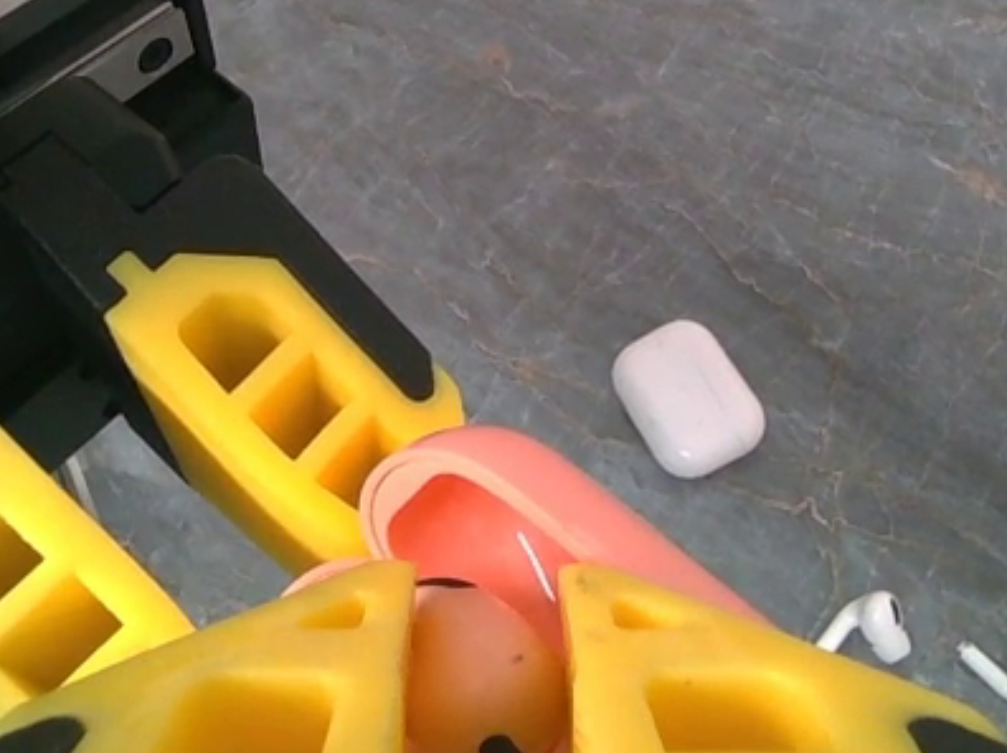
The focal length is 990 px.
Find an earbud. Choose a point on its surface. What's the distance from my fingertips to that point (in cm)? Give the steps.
Where the fingertips would meet: at (496, 610), depth ≈ 9.3 cm
Earbud: at (873, 614), depth ≈ 32.8 cm
Ahead = object depth − fingertip depth = 32.8 − 9.3 = 23.5 cm
Right of the fingertips ≈ 12.6 cm
Down from the fingertips ≈ 9.0 cm
Straight-line distance = √(ahead² + right² + down²) = √(23.5² + 12.6² + 9.0²) = 28.1 cm
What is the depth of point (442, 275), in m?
0.454
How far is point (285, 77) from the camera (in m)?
0.547
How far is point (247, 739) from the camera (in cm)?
7.3
